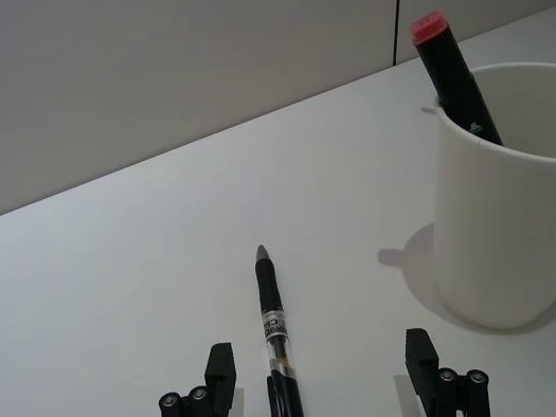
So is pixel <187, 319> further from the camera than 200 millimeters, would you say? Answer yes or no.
Yes.
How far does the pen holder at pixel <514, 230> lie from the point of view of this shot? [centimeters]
Approximately 16.5 centimeters.
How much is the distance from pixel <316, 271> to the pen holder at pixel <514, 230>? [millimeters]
Approximately 132 millimeters.
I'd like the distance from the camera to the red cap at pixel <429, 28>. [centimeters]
Approximately 15.2 centimeters.
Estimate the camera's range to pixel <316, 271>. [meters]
Approximately 0.271 meters.
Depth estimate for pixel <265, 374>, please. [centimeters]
Approximately 22.2 centimeters.
